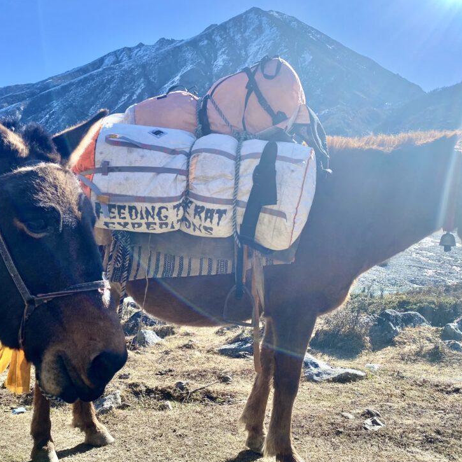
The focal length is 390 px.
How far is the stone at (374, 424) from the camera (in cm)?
410.9
